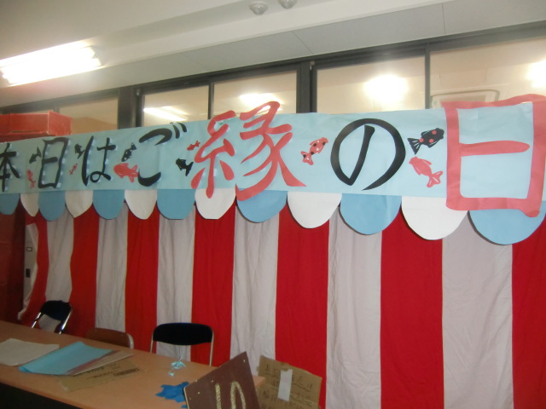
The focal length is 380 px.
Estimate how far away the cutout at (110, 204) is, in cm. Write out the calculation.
Edge pixels: (93, 203), (123, 203)
Real size ≈ 28.0 cm
Apparent size = 123 − 93 = 30 px
Distance from the camera = focal length × real size / apparent size = 380 × 28.0 / 30 = 354.7 cm
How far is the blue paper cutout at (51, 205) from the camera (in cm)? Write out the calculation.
Edge pixels: (52, 190), (52, 220)
Real size ≈ 29.7 cm
Apparent size = 220 − 190 = 30 px
Distance from the camera = focal length × real size / apparent size = 380 × 29.7 / 30 = 376.2 cm
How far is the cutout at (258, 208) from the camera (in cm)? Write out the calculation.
Edge pixels: (239, 210), (286, 192)
Real size ≈ 37.6 cm
Apparent size = √((286 − 239)² + (210 − 192)²) = 50 px
Distance from the camera = focal length × real size / apparent size = 380 × 37.6 / 50 = 285.8 cm
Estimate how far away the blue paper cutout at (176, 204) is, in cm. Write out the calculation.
Edge pixels: (157, 204), (194, 204)
Real size ≈ 30.9 cm
Apparent size = 194 − 157 = 37 px
Distance from the camera = focal length × real size / apparent size = 380 × 30.9 / 37 = 317.4 cm
